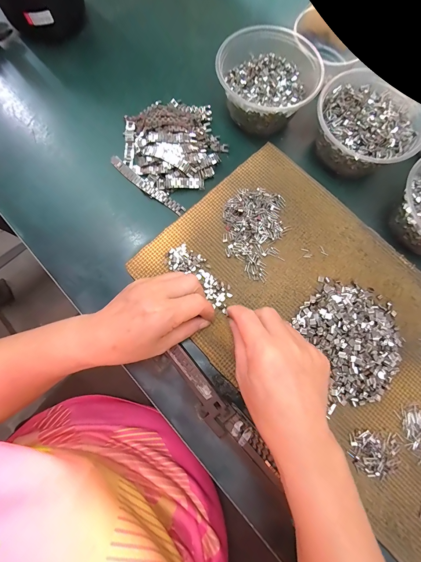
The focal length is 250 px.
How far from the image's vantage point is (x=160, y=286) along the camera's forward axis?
9.56 inches

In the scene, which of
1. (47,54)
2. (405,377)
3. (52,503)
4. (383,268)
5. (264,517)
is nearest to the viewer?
(52,503)

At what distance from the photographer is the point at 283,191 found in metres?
0.34

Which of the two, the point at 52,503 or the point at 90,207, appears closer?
the point at 52,503

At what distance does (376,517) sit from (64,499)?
292mm

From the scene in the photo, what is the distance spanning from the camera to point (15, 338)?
0.862 ft

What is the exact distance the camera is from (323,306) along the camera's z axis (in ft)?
0.95

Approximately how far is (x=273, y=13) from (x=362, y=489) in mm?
755

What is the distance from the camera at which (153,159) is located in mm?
331

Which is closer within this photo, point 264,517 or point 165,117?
point 264,517

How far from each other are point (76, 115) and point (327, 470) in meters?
0.51

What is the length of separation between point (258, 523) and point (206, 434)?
9.9 cm

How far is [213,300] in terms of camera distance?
0.979 ft

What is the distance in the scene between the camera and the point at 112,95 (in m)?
0.38

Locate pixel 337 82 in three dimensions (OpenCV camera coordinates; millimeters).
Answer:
(161, -251, 317)

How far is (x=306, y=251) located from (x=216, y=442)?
0.811ft

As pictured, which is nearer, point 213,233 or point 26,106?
point 213,233

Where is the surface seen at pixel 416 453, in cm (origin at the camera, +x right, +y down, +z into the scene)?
(22.0, 18.3, 26.7)

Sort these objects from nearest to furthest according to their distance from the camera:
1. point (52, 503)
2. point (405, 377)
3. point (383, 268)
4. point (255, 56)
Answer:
point (52, 503)
point (405, 377)
point (383, 268)
point (255, 56)

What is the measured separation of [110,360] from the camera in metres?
0.24

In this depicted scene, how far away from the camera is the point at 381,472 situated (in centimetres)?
26.0

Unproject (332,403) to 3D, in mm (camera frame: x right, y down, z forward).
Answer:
(134, 134, 275)

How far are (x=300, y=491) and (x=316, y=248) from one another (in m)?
0.25
